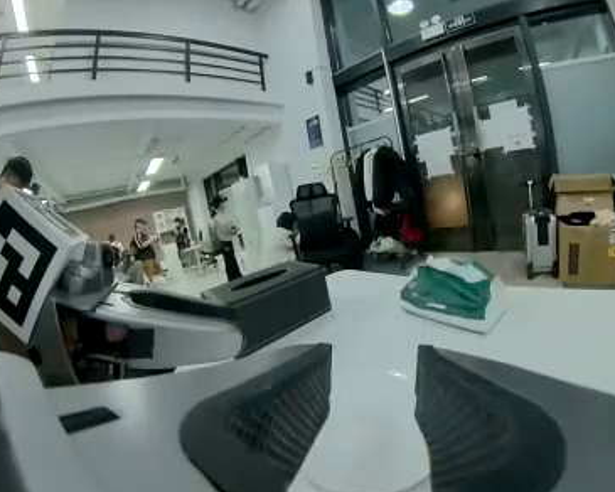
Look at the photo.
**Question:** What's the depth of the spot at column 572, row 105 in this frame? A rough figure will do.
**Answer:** The estimated depth of the spot at column 572, row 105 from the camera is 1.3 m.

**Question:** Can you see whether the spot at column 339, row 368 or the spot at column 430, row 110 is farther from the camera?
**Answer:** Between the spot at column 430, row 110 and the spot at column 339, row 368, the one that lies farther from the camera is the spot at column 430, row 110.

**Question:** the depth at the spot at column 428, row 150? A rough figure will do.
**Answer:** The spot at column 428, row 150 lies at roughly 2.6 m from the camera.

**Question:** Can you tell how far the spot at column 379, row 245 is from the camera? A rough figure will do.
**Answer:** The spot at column 379, row 245 has a depth from the camera of 3.1 m.

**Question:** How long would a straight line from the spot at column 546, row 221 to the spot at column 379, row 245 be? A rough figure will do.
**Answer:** Measured point to point, the spot at column 546, row 221 and the spot at column 379, row 245 are 1.9 m apart.

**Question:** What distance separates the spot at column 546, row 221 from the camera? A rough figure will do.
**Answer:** The spot at column 546, row 221 lies at roughly 1.3 m from the camera.

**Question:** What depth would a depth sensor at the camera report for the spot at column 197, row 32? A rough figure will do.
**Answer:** The spot at column 197, row 32 sits 3.2 m from the camera.

